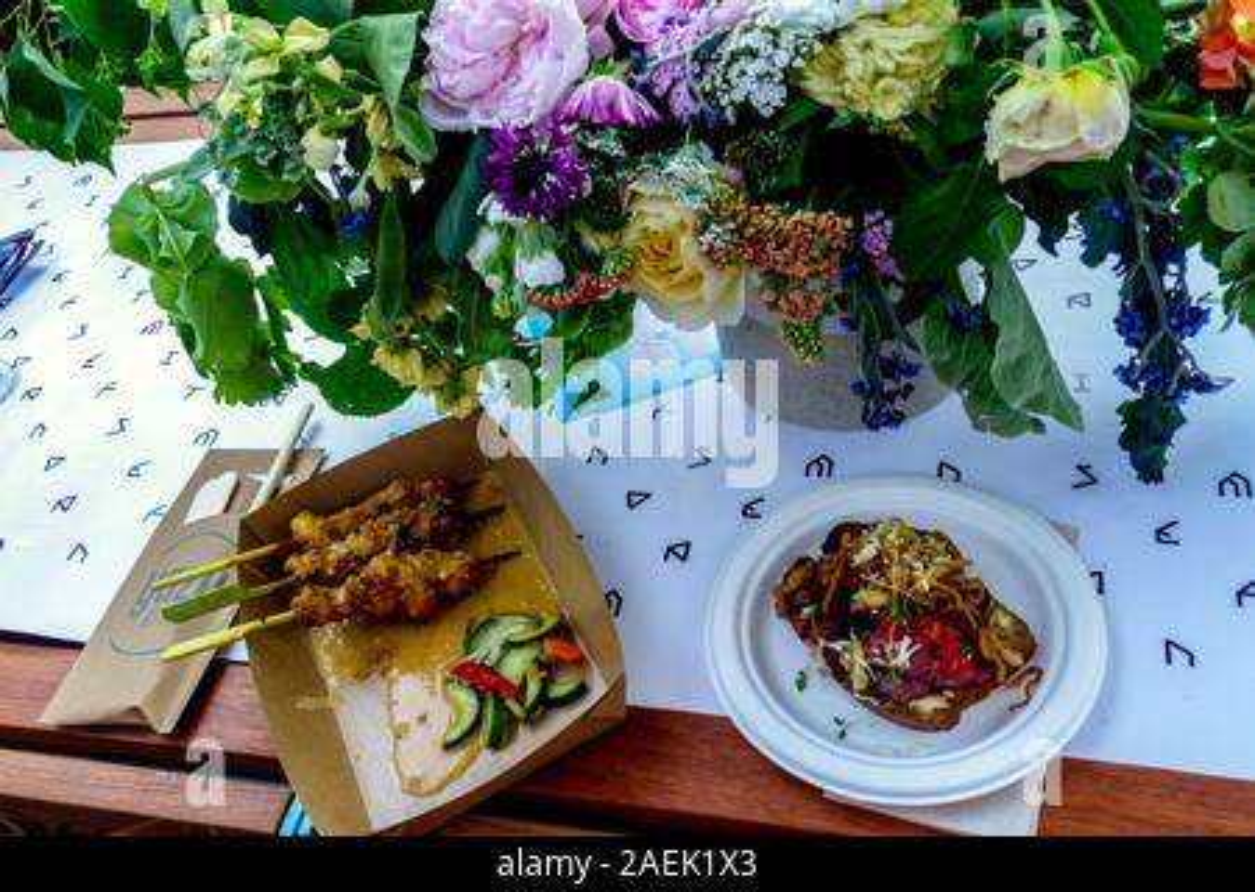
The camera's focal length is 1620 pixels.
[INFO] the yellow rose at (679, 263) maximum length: 70 mm.
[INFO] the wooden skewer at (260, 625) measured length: 183 mm.
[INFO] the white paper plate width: 180 mm.
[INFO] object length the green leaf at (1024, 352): 81 mm.
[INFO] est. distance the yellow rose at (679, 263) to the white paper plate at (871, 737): 232 mm.
